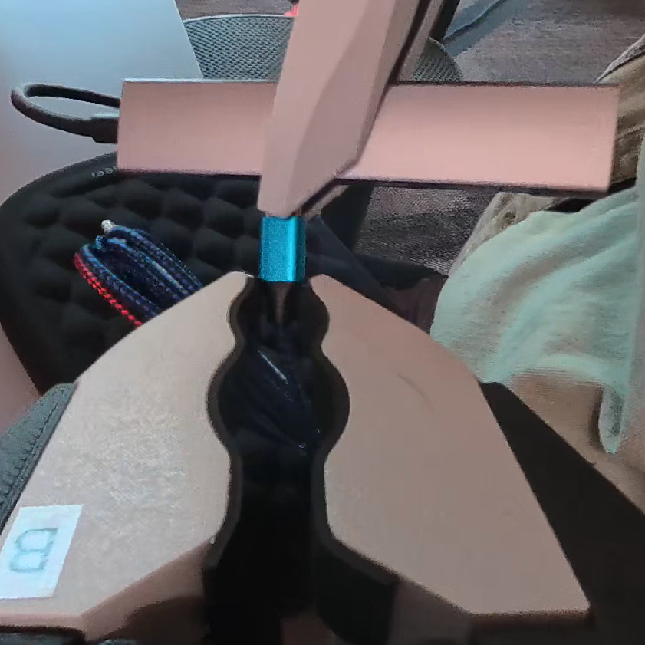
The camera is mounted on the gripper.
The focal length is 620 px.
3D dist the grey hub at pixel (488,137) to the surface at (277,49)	324 millimetres.
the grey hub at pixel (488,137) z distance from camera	128 millimetres.
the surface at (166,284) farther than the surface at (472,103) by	64 millimetres.
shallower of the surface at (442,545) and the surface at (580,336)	The surface at (442,545).
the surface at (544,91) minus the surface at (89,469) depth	43 millimetres.
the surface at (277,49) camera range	411 millimetres.
